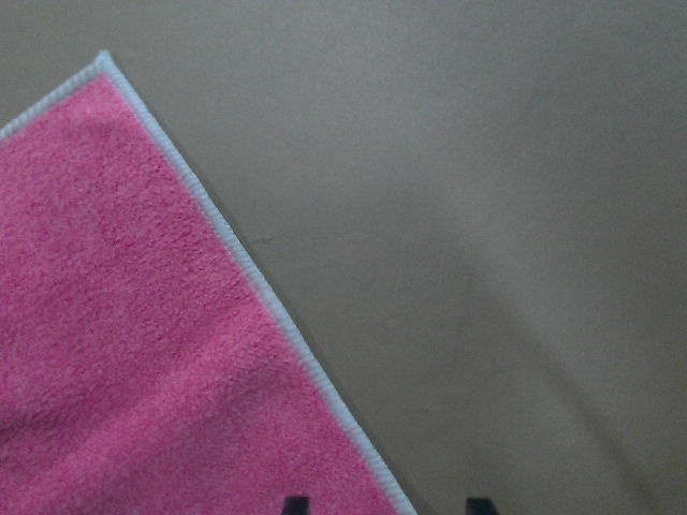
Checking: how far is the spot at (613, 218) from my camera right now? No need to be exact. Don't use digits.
Seven inches
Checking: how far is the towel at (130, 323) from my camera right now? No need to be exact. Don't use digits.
Eight inches
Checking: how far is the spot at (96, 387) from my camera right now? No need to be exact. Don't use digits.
Eight inches
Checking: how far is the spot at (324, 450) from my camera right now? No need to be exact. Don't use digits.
Eight inches
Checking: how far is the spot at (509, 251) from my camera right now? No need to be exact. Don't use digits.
Eight inches
